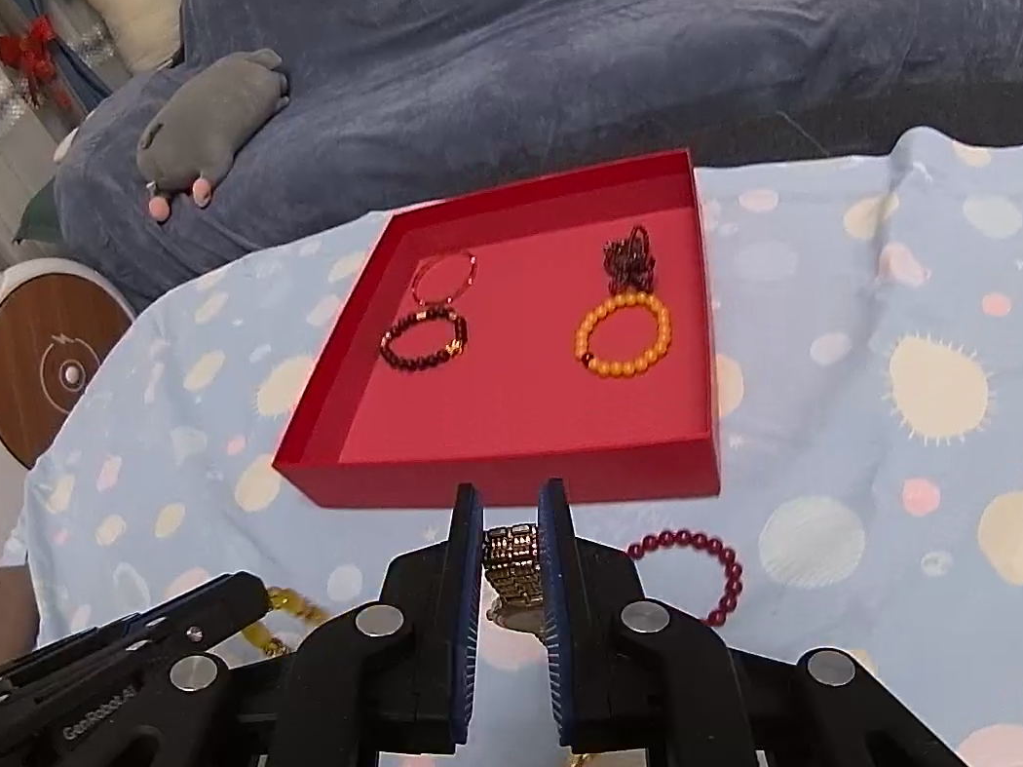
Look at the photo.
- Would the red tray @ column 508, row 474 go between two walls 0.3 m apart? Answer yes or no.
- yes
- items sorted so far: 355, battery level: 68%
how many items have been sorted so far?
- 355 items have been sorted so far.
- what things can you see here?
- a red box, beaded bracelets, a gold watch, a black gripper, a grey plush toy, a spotted cloth
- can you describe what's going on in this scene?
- a black gripper is holding a gold-toned watch in front of an open red box with some bracelets in it. more bracelets lie outside the box on a light blue spotted cloth. behind it there's a blue-grey couch with a grey plush toy on it.
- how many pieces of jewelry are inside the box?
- four
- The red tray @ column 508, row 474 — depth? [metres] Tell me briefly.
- Somewhere near 0.277 m.
